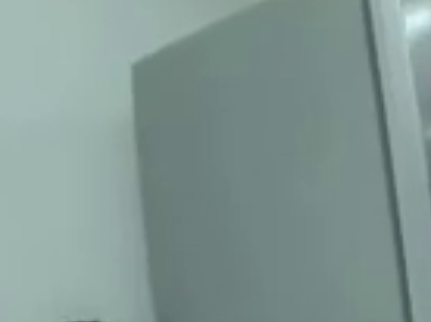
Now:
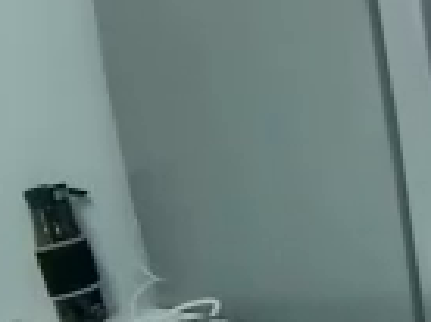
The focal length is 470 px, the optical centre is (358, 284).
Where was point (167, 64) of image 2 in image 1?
[206, 228]
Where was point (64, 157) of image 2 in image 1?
[95, 298]
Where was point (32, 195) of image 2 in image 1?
out of view
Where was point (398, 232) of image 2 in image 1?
out of view
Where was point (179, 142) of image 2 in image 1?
[212, 297]
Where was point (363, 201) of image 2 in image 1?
out of view
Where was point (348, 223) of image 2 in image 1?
out of view
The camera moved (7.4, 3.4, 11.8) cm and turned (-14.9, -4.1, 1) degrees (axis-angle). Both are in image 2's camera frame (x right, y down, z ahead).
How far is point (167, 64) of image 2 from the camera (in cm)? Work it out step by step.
Match in image 1: (206, 228)
Lens distortion: too large to triangulate
Estimated depth ≈ 64.0 cm
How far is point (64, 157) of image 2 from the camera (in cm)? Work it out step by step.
Match in image 1: (95, 298)
Lens distortion: too large to triangulate
Estimated depth ≈ 75.3 cm
